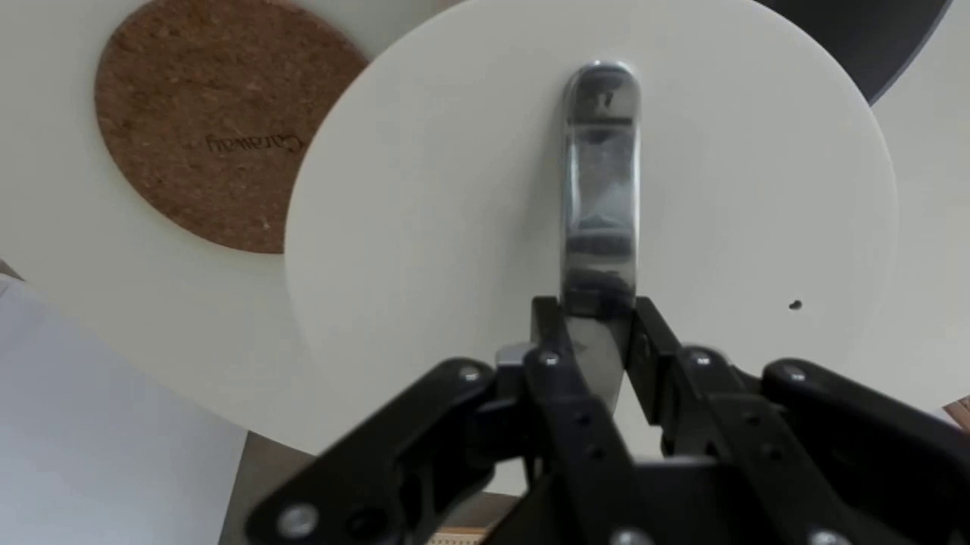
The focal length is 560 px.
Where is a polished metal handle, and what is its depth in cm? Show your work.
Position in the image: (601, 191)
Edges: (563, 234), (637, 235)
Size in pixels = √((637 - 563)² + (235 - 234)²) = 74 px
Real size ≈ 2.2 cm
Depth = focal length × real size / size in pixels = 560 × 2.2 / 74 = 16.6 cm
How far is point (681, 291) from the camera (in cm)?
19.8
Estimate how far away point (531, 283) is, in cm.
19.9
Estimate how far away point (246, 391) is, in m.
0.536
